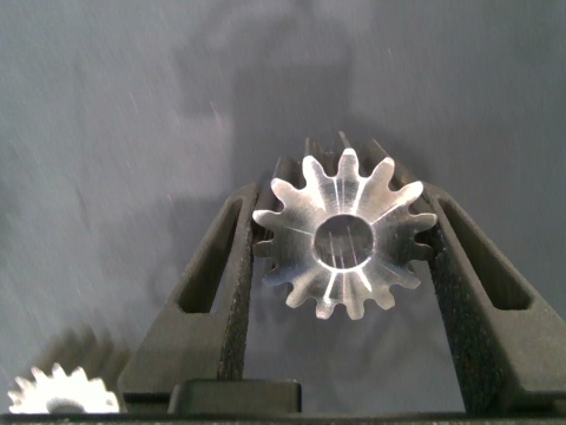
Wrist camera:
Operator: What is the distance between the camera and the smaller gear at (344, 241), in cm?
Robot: 10 cm
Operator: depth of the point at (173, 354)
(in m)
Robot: 0.07 m
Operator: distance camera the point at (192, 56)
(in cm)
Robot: 14 cm
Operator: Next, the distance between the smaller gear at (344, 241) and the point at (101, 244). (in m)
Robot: 0.11 m
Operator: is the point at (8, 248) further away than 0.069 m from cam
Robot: Yes
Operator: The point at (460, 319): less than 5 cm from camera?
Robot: No
